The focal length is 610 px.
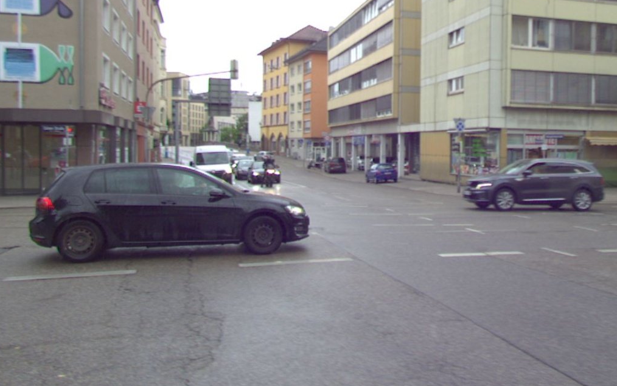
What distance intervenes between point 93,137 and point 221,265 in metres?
19.2

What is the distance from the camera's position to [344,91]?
66.2 meters

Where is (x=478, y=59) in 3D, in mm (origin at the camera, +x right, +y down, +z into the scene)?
(9890, -7549, 34008)

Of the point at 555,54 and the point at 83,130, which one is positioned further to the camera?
the point at 555,54

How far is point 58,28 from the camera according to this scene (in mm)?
28027

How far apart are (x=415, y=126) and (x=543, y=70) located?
16766 millimetres

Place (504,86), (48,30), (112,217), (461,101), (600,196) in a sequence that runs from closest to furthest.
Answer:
(112,217) < (600,196) < (48,30) < (504,86) < (461,101)

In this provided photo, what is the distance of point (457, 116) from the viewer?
37030 millimetres

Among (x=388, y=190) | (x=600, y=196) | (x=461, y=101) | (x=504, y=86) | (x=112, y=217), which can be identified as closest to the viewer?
(x=112, y=217)

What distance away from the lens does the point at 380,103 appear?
172 ft

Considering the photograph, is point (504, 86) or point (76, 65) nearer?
point (76, 65)

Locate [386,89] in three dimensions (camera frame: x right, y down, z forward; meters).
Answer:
(6.66, -8.46, 50.49)

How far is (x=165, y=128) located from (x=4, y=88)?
44.5 meters

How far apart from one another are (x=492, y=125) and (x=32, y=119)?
22307 mm

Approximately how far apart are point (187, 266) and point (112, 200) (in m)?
1.45

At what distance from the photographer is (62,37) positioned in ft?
92.2

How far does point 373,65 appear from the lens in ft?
179

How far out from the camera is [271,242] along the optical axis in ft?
32.9

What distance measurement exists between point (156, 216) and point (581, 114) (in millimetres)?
30223

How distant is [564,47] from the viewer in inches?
1337

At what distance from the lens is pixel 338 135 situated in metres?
71.5

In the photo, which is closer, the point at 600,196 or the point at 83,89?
the point at 600,196

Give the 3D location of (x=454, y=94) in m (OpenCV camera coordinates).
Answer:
(9.32, -6.13, 37.64)
